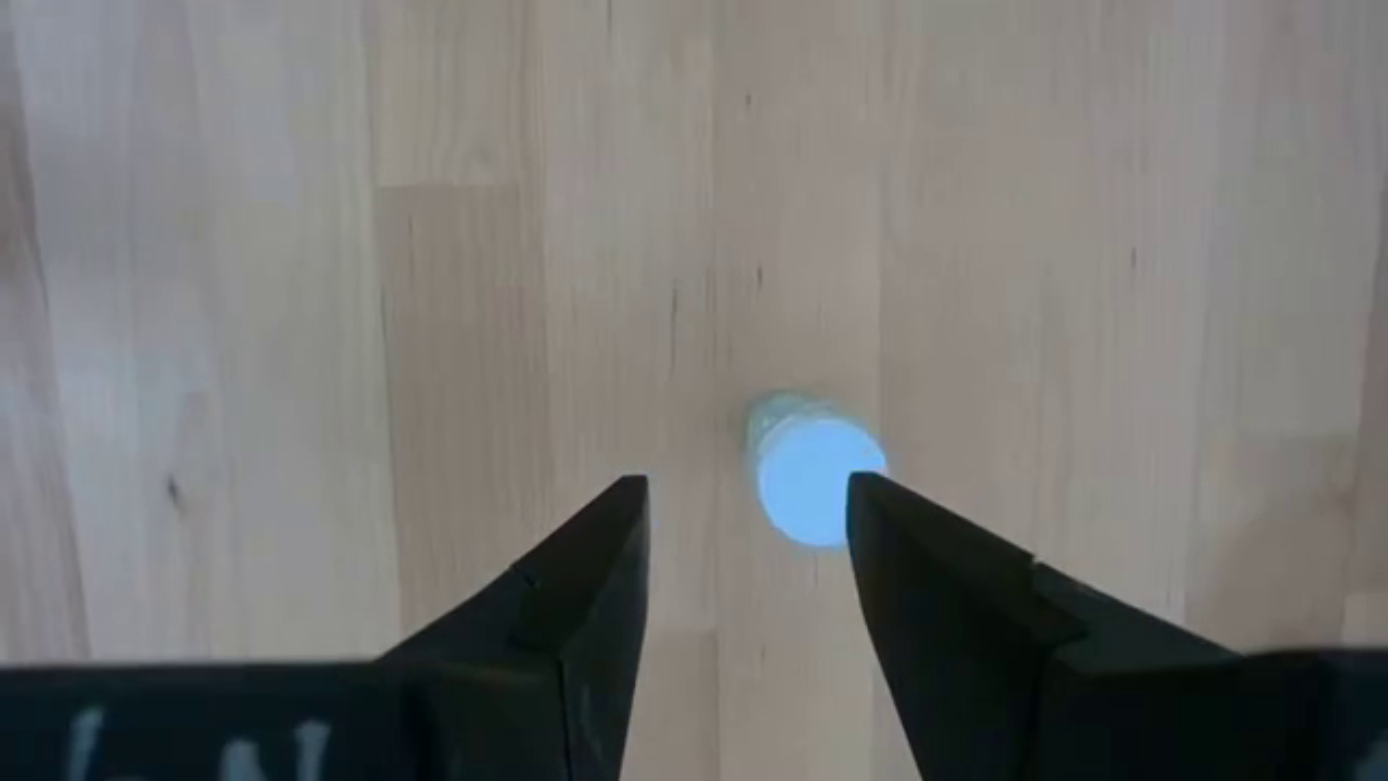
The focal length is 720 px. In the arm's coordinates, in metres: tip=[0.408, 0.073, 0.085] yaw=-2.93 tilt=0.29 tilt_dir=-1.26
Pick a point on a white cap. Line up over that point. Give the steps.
White cap: pixel (818, 478)
Going straight down, the gripper lands at: (747, 467)
Error right in the picture ≈ 0.014 m
Error up in the picture ≈ -0.002 m
Picture right, in the arm's axes = (cos(yaw), sin(yaw)) = (cos(-2.93), sin(-2.93)) = (-0.978, -0.210)
Picture up, in the arm's axes = (-sin(yaw), cos(yaw)) = (0.210, -0.978)
Move = error right * picture right + error up * picture up = 0.014 * (-0.978, -0.210) + (-0.002) * (0.210, -0.978) = (-0.014, -0.001) m
New position = tip + move = (0.408, 0.073) + (-0.014, -0.001) = (0.394, 0.072) m
Distance to move = sqrt((-0.014)^2 + (-0.001)^2) = 0.014 m
Lined up before moving (within 0.02 m)? 0.014 < 0.02, so yes
